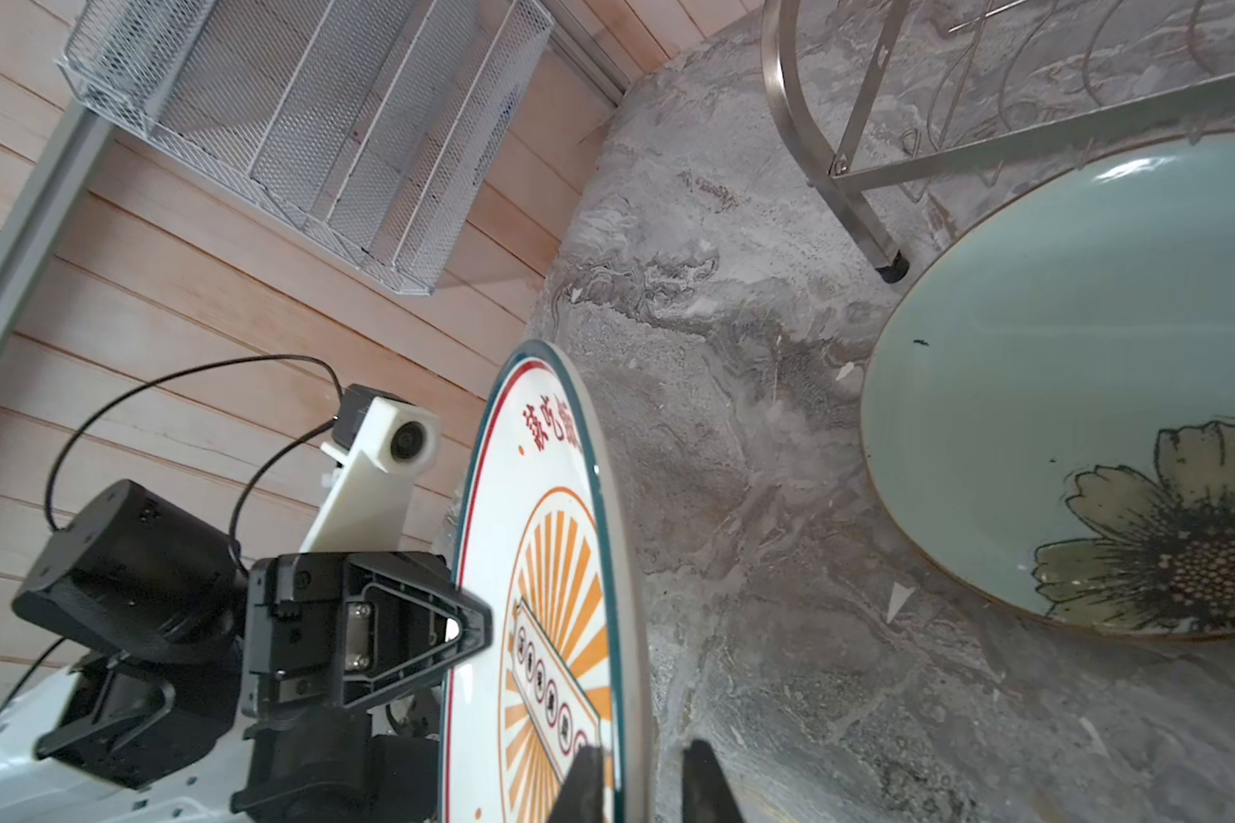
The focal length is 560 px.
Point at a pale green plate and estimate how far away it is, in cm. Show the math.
Position in the image: (1169, 390)
Endpoints: (1169, 143), (1169, 634)
Apparent size = 634 - 143 = 491 px
Real size ≈ 19.5 cm
Depth = focal length * real size / apparent size = 560 * 19.5 / 491 = 22.2 cm
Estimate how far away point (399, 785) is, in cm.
41.9
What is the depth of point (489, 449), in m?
0.232
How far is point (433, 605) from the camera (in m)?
0.246
